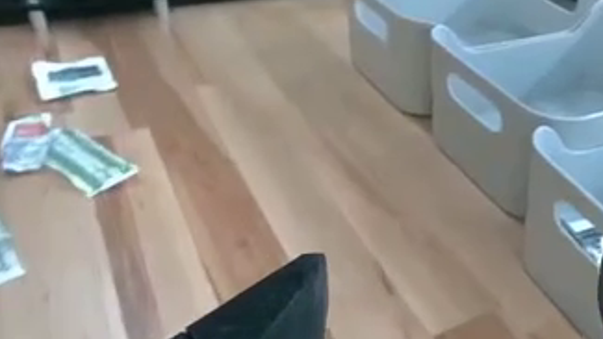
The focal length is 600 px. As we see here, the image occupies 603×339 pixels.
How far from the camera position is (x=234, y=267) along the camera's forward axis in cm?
34.0

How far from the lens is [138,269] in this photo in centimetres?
34.2

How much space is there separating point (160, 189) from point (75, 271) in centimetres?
7.5

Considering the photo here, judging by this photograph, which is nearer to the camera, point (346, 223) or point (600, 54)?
point (346, 223)

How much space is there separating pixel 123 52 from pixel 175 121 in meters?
0.132

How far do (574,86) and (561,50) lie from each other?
3.9 centimetres

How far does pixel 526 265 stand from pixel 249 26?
387mm

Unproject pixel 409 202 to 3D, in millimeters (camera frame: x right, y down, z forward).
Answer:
(69, 21, 379)

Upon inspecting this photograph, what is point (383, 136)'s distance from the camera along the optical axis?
17.44 inches

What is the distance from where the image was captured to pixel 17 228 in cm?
37.3

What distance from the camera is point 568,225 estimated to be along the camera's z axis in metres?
0.287

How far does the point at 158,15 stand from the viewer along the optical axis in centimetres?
62.4

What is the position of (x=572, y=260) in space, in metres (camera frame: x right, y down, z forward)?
(0.131, 0.044, 0.275)

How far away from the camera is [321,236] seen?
35.8 cm

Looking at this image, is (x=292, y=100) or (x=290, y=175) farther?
(x=292, y=100)

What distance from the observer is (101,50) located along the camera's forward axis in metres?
0.563

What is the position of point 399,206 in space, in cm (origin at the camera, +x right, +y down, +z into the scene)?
(6.3, 2.3, 37.8)

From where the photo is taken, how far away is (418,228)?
35.9 centimetres

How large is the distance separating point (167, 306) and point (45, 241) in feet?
0.293

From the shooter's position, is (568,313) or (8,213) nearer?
(568,313)

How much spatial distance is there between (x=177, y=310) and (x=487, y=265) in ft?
0.547

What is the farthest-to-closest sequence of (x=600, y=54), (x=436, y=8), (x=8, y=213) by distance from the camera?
(x=436, y=8) → (x=600, y=54) → (x=8, y=213)

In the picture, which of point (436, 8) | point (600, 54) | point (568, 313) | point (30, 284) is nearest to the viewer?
point (568, 313)
